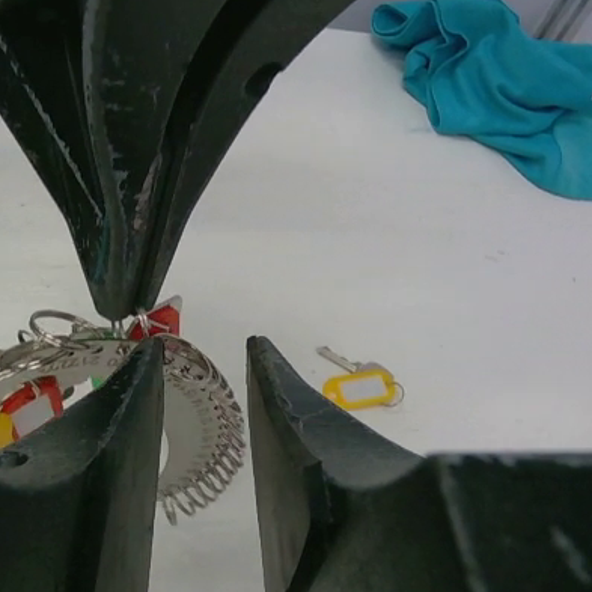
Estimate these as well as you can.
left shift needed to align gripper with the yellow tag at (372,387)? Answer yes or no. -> no
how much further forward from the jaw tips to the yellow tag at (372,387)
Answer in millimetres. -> The yellow tag at (372,387): 101 mm.
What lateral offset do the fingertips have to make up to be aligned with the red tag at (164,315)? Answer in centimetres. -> Something like 1.3 cm to the left.
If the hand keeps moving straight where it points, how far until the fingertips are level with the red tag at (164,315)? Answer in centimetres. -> Estimated 2.3 cm.
